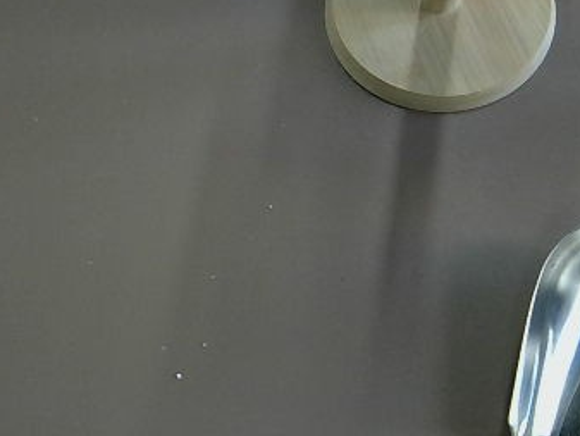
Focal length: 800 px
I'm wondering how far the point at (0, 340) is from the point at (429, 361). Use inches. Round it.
10 inches.
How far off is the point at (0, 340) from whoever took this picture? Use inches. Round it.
19 inches.
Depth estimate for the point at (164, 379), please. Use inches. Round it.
18 inches.
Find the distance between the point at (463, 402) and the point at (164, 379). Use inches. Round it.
7 inches.
